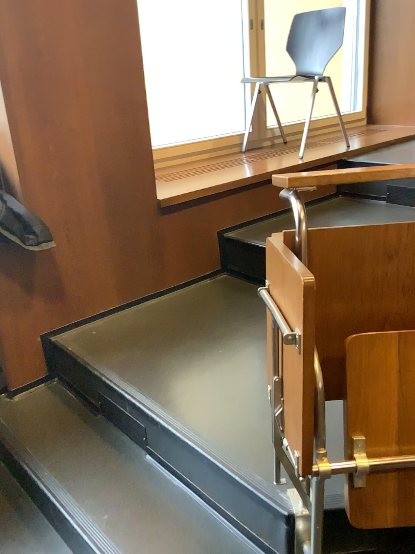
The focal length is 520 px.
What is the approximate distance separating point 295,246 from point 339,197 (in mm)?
2381

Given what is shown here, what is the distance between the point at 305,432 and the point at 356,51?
3.88 meters

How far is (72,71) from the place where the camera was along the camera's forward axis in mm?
1949

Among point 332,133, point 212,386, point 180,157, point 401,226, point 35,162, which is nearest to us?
point 401,226

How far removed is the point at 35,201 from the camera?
1.98 metres

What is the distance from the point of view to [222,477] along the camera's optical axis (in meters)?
1.43

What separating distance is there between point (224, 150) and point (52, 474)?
2.31m

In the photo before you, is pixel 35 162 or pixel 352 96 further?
pixel 352 96

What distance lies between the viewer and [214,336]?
2134mm

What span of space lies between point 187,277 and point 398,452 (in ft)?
5.39

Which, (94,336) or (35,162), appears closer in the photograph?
(35,162)

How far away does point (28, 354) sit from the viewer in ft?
6.93

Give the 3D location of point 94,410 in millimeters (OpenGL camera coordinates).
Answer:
(-418, -494, -1951)

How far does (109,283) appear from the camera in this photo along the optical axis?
231 cm

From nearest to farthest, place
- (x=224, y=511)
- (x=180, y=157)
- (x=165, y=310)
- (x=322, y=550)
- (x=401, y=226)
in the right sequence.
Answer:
(x=401, y=226)
(x=322, y=550)
(x=224, y=511)
(x=165, y=310)
(x=180, y=157)

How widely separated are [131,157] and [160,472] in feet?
4.16

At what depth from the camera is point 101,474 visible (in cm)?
169

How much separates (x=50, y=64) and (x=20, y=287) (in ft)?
2.75

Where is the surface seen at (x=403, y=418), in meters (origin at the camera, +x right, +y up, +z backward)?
(0.41, -0.29, -1.10)

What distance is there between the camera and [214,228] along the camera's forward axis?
266cm

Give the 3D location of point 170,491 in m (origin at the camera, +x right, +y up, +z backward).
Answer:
(-0.11, -0.65, -1.60)

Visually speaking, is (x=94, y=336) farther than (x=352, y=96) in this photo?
No

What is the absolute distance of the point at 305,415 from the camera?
0.99 metres
